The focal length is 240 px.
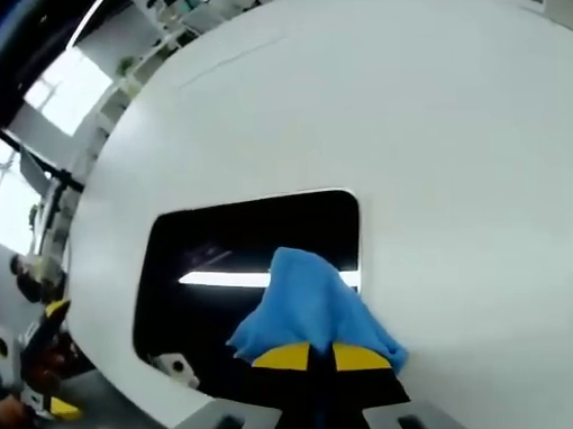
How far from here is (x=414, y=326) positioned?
0.360 feet

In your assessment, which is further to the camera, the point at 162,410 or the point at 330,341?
the point at 162,410

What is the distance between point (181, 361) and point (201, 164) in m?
0.205

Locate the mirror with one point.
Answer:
[240, 244]

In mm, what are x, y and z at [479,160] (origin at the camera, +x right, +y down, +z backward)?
(140, -45, -130)

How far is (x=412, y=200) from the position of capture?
14.1 cm

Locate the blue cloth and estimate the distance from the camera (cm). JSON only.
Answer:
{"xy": [308, 306], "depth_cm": 11.1}

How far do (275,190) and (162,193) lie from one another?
0.173 metres

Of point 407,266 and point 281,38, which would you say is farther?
point 281,38

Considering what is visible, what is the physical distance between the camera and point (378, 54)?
0.228m

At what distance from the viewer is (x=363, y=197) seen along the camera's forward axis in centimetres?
15.7

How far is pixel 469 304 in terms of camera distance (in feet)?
0.326

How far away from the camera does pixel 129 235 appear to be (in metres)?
0.281

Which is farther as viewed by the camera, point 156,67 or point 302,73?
point 156,67

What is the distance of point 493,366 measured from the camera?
2.94 inches

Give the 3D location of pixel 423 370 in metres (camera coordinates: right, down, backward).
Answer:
(0.075, 0.086, -0.095)

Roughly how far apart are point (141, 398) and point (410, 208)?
322 millimetres

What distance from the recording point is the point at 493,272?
0.325 feet

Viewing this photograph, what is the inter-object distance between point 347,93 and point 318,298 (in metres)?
0.197
